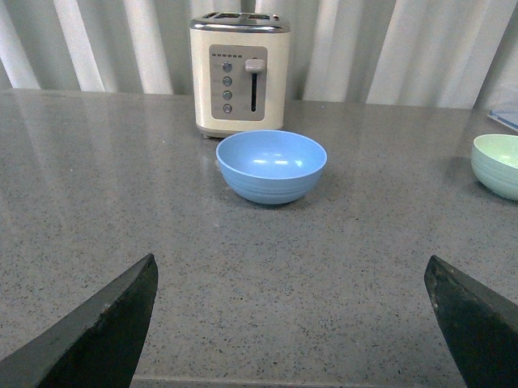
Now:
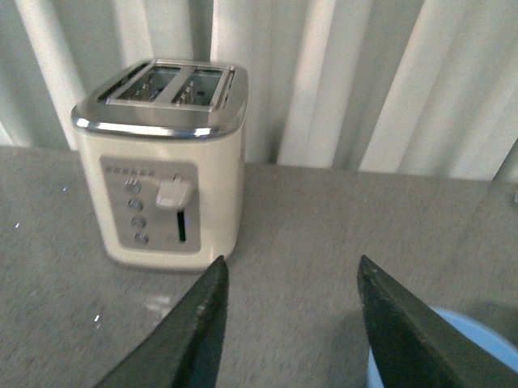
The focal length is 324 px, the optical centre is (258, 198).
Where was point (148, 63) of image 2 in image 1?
[217, 12]
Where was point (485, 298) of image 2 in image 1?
[454, 157]
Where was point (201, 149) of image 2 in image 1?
[270, 40]
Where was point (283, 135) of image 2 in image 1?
[308, 74]
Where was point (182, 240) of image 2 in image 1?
[253, 108]
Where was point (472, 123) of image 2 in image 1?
[452, 60]
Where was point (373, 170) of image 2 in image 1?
[377, 103]
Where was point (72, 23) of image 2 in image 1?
out of view
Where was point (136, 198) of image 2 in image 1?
[228, 75]
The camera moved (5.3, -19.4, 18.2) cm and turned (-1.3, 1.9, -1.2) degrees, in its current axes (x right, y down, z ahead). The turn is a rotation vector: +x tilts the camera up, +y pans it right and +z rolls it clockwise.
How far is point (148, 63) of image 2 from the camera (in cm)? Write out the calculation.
In image 1: (217, 12)
Lens distortion: small
Corrected for the turn = (217, 12) rotated by (1.3, -1.9, 1.2) degrees = (209, 0)
Parallax in y = 0 - 63 = -63 px
Pixels from centre = 0 - 198 = -198 px
Depth = (focal length · move down - pixels from centre · move ahead) / parallax = (324 · (-19.4) - (-198) · 18.2) / (-63) = (-6285.6 - (-3603.6)) / (-63) = -2682 / (-63) = 42.6 cm
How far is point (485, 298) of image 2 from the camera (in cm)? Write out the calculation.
In image 1: (454, 157)
Lens distortion: small
Corrected for the turn = (454, 157) rotated by (1.3, -1.9, 1.2) degrees = (441, 154)
Parallax in y = 154 - 298 = -144 px
Pixels from centre = 154 - 198 = -44 px
Depth = (focal length · move down - pixels from centre · move ahead) / parallax = (324 · (-19.4) - (-44) · 18.2) / (-144) = (-6285.6 - (-800.8)) / (-144) = -5484.8 / (-144) = 38.1 cm
